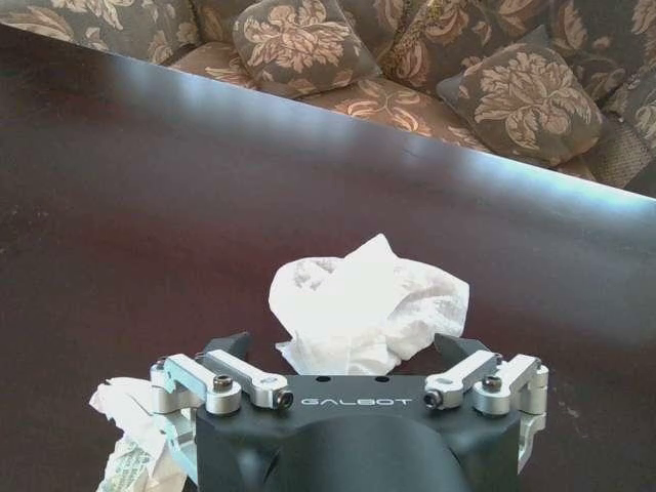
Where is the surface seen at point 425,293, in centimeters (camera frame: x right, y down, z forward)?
(6.1, 2.7, 23.7)

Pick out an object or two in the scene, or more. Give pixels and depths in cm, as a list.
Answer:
- smaller white paper scrap (127, 429): 16.6 cm
- crumpled white tissue (364, 304): 22.0 cm

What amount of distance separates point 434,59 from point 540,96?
12.32 inches

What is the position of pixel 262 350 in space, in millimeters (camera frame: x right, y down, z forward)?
(-32, 55, 215)

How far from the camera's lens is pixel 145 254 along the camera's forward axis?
241 millimetres

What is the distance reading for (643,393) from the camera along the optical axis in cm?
23.3

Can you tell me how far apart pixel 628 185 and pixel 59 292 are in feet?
4.029

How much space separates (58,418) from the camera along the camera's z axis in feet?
0.583

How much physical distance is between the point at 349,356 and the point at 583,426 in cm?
13.3

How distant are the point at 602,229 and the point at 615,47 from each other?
3.420 feet

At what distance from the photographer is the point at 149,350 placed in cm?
20.4

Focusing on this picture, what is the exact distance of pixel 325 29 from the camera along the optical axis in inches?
42.95

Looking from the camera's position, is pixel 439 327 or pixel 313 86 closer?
pixel 439 327

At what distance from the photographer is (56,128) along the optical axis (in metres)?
0.302

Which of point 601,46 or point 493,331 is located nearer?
point 493,331

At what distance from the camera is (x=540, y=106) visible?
1022 millimetres

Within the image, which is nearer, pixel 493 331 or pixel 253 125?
pixel 493 331

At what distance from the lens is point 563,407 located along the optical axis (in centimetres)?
21.7
